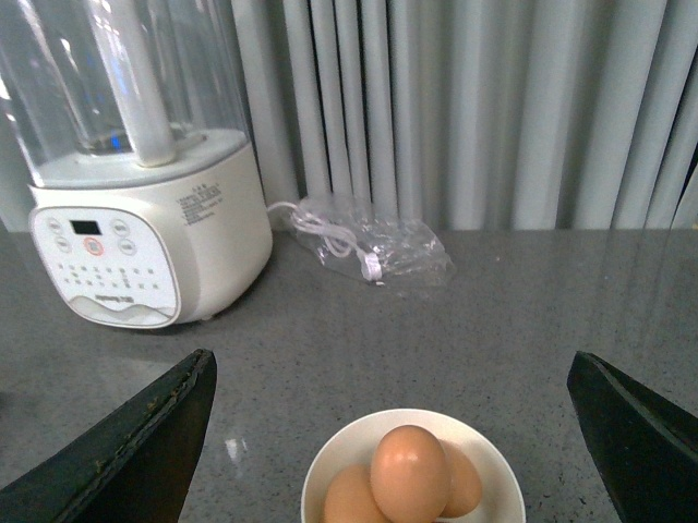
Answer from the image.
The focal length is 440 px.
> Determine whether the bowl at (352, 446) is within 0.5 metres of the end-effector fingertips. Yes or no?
yes
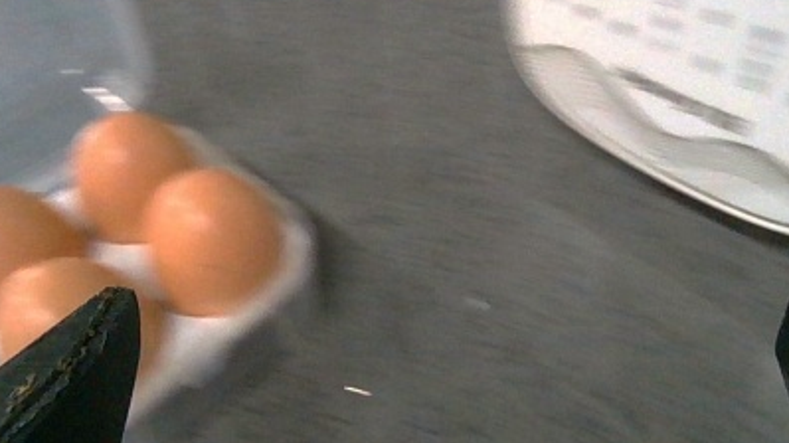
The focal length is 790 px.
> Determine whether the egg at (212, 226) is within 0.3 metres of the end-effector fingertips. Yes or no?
yes
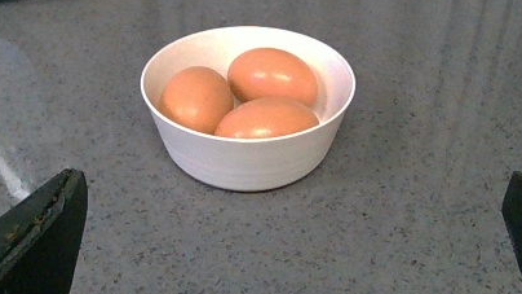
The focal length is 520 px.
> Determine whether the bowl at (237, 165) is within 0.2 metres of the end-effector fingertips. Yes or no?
yes
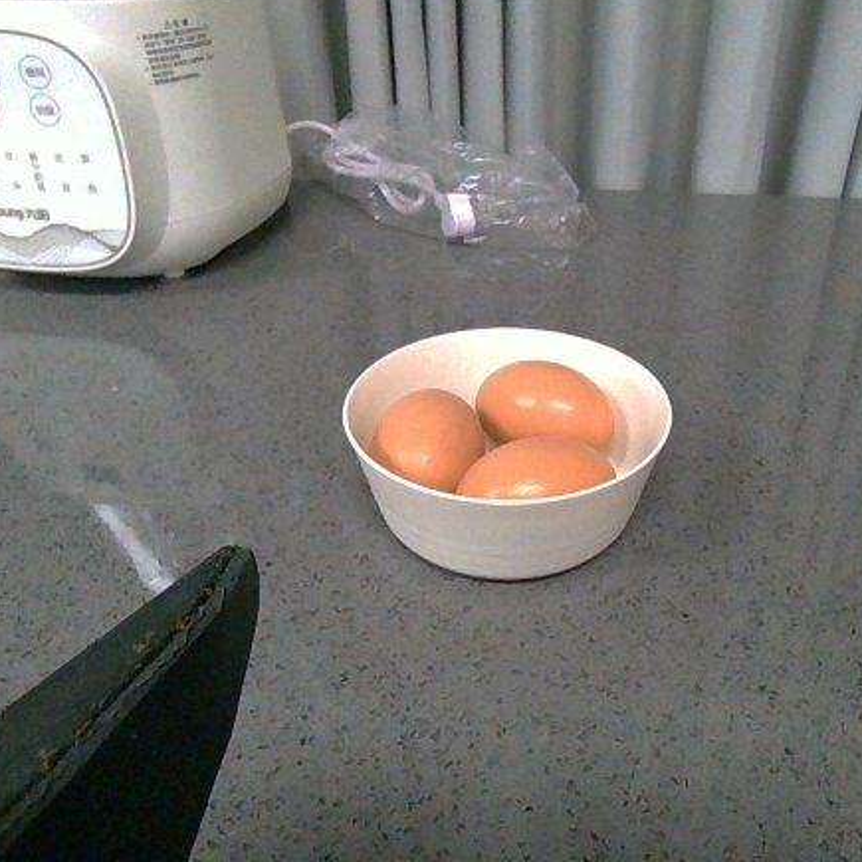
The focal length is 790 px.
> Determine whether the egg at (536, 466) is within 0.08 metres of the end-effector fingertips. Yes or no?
no
